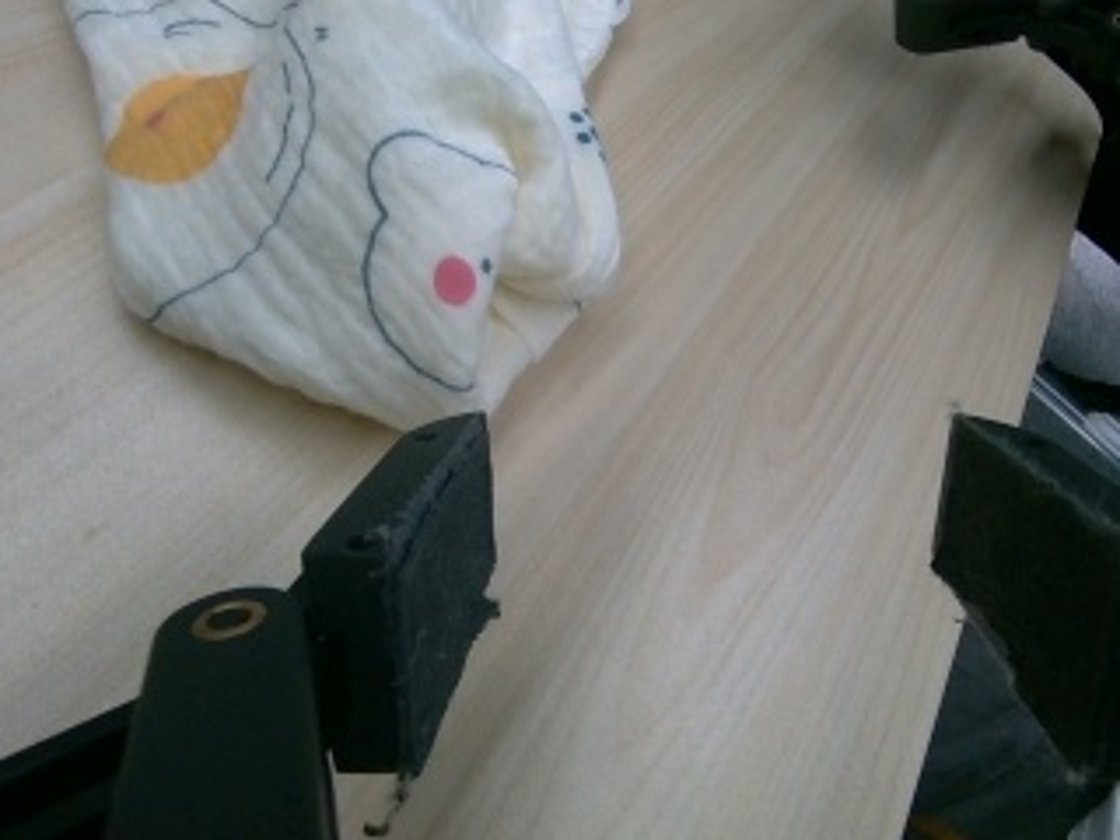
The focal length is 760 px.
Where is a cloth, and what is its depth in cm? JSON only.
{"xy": [365, 194], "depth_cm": 13.4}
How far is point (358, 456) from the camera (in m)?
0.156
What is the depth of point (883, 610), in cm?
19.7
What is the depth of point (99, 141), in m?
0.161
